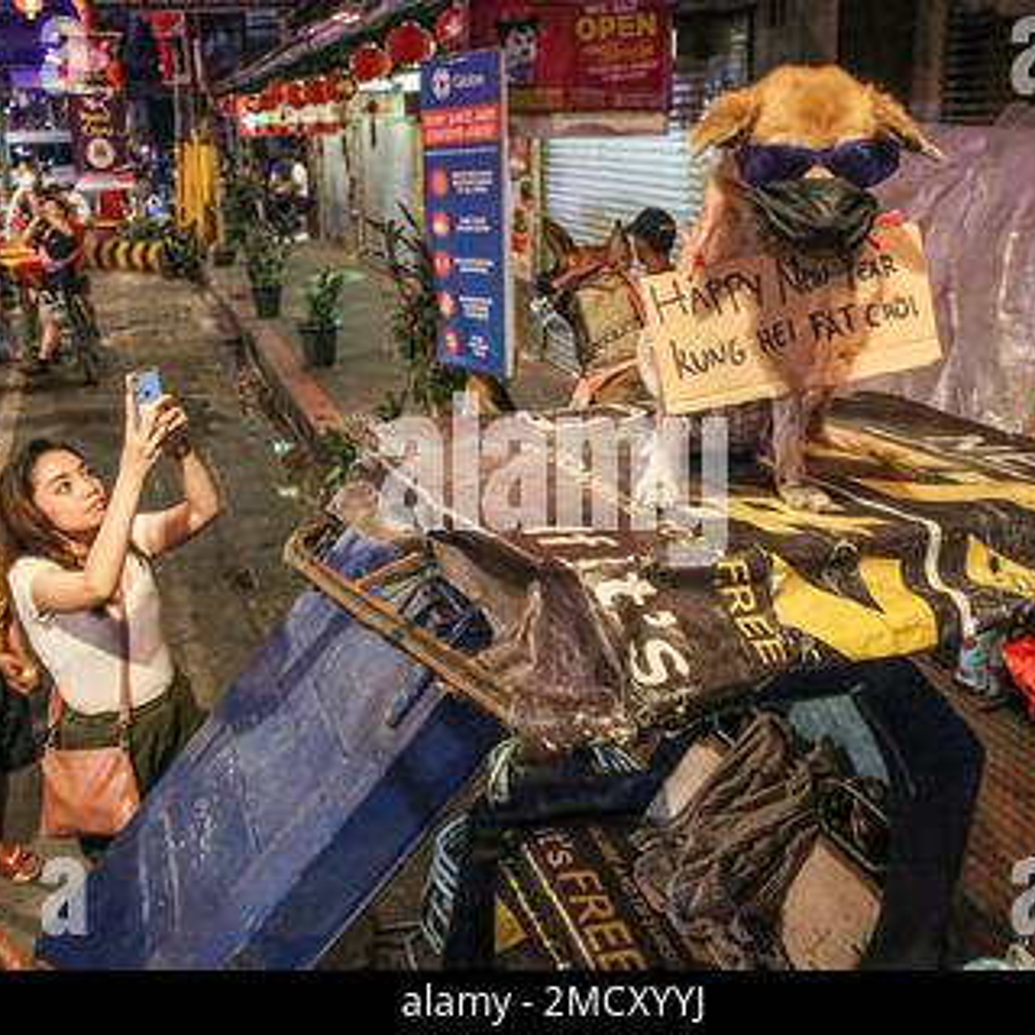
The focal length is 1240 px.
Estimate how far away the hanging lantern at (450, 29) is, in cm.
845.3
